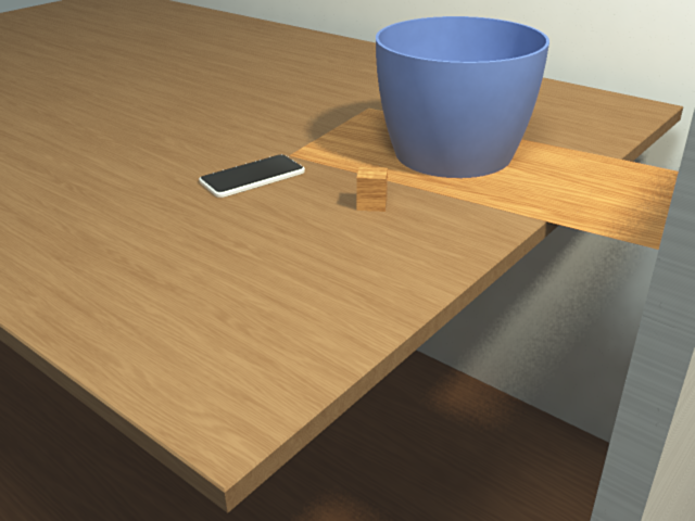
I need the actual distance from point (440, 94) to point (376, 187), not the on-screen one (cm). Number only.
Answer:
16
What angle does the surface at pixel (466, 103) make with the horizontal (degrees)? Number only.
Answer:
83
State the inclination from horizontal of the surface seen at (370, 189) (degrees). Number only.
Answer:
90
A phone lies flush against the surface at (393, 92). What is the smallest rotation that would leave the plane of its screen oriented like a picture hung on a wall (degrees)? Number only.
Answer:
7
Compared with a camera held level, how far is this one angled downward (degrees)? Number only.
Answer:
32
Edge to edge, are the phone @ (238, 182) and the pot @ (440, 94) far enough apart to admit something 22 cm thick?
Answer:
no
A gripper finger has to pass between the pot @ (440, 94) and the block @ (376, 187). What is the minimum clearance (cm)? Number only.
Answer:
9
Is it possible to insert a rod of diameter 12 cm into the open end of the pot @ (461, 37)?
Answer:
yes
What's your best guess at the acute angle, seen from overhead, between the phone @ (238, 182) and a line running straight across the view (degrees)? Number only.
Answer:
35
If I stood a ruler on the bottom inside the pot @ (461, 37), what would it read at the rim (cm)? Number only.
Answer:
18
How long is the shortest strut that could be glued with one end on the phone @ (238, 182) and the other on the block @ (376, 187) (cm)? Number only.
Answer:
12
